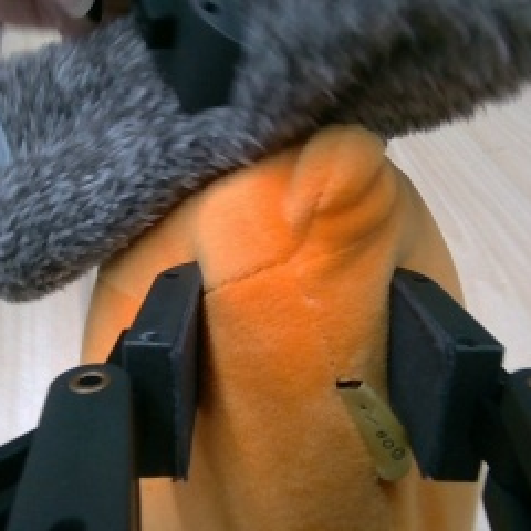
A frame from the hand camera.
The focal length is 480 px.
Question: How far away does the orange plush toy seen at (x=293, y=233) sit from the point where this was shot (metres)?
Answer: approx. 0.095 metres

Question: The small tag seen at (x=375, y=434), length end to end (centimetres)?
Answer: approx. 1.7 centimetres

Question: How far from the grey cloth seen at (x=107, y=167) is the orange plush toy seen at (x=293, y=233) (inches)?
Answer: approx. 1.6 inches

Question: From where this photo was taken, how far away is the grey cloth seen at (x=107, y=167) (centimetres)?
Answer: approx. 10.1 centimetres

